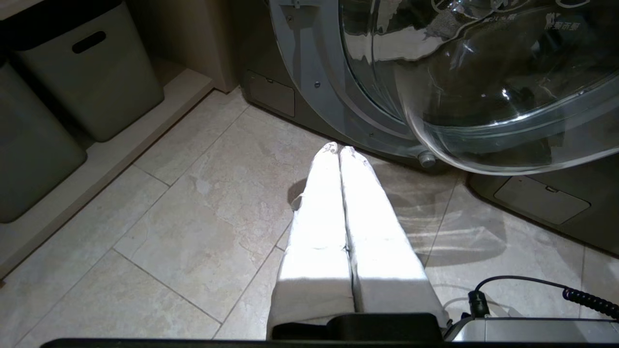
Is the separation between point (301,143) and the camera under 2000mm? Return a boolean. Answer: True
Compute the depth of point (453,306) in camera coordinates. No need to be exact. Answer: Point (453,306) sits 698mm from the camera.
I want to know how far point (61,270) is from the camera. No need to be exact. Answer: Relative to the camera, point (61,270) sits at a depth of 739mm.
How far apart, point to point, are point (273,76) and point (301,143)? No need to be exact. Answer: Measured in 3D, the distance from point (273,76) to point (301,143) is 206mm.
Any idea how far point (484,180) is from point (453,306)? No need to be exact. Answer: The direct distance between point (484,180) and point (453,306) works out to 326mm.
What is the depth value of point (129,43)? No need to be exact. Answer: Along the camera's viewing axis, point (129,43) is 784mm out.
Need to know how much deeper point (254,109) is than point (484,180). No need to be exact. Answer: The difference in camera distance, point (254,109) minus point (484,180), is 204mm.
